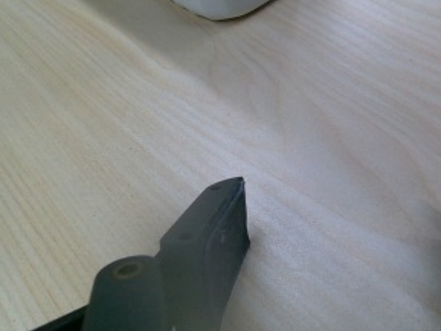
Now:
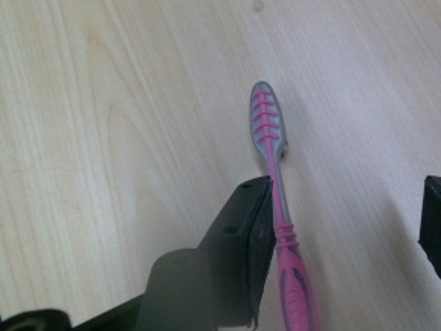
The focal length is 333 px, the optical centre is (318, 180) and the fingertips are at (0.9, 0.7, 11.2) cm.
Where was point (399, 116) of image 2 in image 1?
[68, 129]
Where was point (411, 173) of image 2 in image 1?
[81, 175]
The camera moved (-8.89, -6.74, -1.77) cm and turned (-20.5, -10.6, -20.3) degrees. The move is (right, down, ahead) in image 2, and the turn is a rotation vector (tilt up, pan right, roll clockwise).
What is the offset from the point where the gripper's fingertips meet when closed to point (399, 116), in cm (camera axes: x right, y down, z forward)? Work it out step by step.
Match in image 1: (68, 129)
Lens distortion: small
Corrected for the turn = (68, 129) rotated by (20.5, 10.6, 20.3) degrees = (175, -73)
Disparity in x = 175 - 399 = -224 px
Pixels from centre = 175 - 318 = -143 px
Depth = (focal length * move right - pixels from centre * move ahead) / disparity = (333 * (-8.89) - (-143) * (-1.77)) / (-224) = (-2960.37 - 253.11) / (-224) = -3213.48 / (-224) = 14.3 cm
Right of the camera = (x - centre x) * depth / focal length = (399 - 318) * 14.3 / 333 = 3.5 cm
Down from the camera = (y - centre y) * depth / focal length = (116 - 180) * 14.3 / 333 = -2.7 cm
From the fingertips = (right, down, depth) - fingertips = (3.5, -2.7, 14.3) - (0.9, 0.7, 11.2) = (2.6, -3.4, 3.1) cm
If I closed now, would that point be between the fingertips? no
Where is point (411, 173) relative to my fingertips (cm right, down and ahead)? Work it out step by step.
Match in image 1: (81, 175)
Lens distortion: small
Corrected for the turn = (81, 175) rotated by (20.5, 10.6, 20.3) degrees = (180, -16)
Disparity in x = 180 - 411 = -231 px
Pixels from centre = 180 - 318 = -138 px
Depth = (focal length * move right - pixels from centre * move ahead) / disparity = (333 * (-8.89) - (-138) * (-1.77)) / (-231) = (-2960.37 - 244.26) / (-231) = -3204.63 / (-231) = 13.9 cm
Right of the camera = (x - centre x) * depth / focal length = (411 - 318) * 13.9 / 333 = 3.9 cm
Down from the camera = (y - centre y) * depth / focal length = (173 - 180) * 13.9 / 333 = -0.3 cm
From the fingertips = (right, down, depth) - fingertips = (3.9, -0.3, 13.9) - (0.9, 0.7, 11.2) = (3.0, -1.0, 2.7) cm
If I closed now, would that point be between the fingertips? no
